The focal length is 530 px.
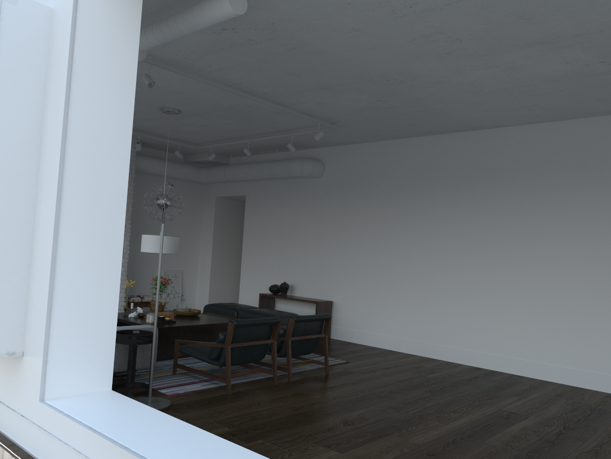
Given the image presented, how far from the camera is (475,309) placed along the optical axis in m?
7.16

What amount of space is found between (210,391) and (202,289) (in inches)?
245

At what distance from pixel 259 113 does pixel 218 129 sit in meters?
1.36

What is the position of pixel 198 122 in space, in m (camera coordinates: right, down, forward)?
(-1.60, -1.60, 7.92)

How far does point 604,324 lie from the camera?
6135 millimetres

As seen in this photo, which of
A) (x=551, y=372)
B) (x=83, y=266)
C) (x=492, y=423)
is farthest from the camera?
(x=551, y=372)

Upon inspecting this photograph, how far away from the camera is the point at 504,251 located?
6963mm

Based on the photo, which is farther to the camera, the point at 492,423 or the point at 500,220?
the point at 500,220

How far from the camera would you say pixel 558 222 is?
6.55 metres

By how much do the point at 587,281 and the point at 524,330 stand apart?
0.98 metres

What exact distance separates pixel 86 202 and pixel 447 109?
4.91 m

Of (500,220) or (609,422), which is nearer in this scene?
(609,422)

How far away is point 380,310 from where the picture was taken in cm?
816

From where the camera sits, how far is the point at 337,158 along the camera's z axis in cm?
897

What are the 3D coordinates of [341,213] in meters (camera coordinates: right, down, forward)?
(0.60, -0.26, 8.82)

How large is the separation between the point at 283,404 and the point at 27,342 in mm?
2224

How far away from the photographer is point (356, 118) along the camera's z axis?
7109 mm

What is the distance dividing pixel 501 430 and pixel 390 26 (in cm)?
344

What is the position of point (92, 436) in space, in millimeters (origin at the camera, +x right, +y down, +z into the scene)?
(-1144, 1112, 2845)

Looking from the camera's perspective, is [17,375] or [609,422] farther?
[609,422]

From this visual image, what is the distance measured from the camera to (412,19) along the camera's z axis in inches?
162

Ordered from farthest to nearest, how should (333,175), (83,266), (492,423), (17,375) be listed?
1. (333,175)
2. (492,423)
3. (17,375)
4. (83,266)

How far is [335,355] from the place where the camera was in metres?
7.29
